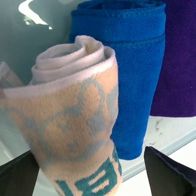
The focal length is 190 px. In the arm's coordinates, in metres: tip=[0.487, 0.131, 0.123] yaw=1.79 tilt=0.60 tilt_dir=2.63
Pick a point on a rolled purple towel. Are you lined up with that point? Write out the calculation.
Rolled purple towel: at (187, 52)
Going straight down, the gripper lands at: (92, 148)
Gap right in the image ≈ 0.123 m
Gap up in the image ≈ 0.068 m
Image right, in the arm's axes = (cos(yaw), sin(yaw)) = (cos(1.79), sin(1.79)) = (-0.217, 0.976)
Image up, in the arm's axes = (-sin(yaw), cos(yaw)) = (-0.976, -0.217)
Move = gap right · image right + gap up · image up = 0.123 · (-0.217, 0.976) + 0.068 · (-0.976, -0.217) = (-0.093, 0.105) m
New position = tip + move = (0.487, 0.131) + (-0.093, 0.105) = (0.394, 0.236) m
Length of the move = √((-0.093)² + 0.105²) = 0.140 m
Lined up (within 0.02 m)? 0.140 ≥ 0.02, so no
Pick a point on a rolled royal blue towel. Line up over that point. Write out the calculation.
Rolled royal blue towel: at (133, 72)
Going straight down, the gripper lands at: (92, 148)
Gap right in the image ≈ 0.043 m
Gap up in the image ≈ 0.055 m
Image right, in the arm's axes = (cos(yaw), sin(yaw)) = (cos(1.79), sin(1.79)) = (-0.217, 0.976)
Image up, in the arm's axes = (-sin(yaw), cos(yaw)) = (-0.976, -0.217)
Move = gap right · image right + gap up · image up = 0.043 · (-0.217, 0.976) + 0.055 · (-0.976, -0.217) = (-0.063, 0.030) m
New position = tip + move = (0.487, 0.131) + (-0.063, 0.030) = (0.424, 0.161) m
Length of the move = √((-0.063)² + 0.030²) = 0.070 m
Lined up before moving (within 0.02 m)? 0.070 ≥ 0.02, so no
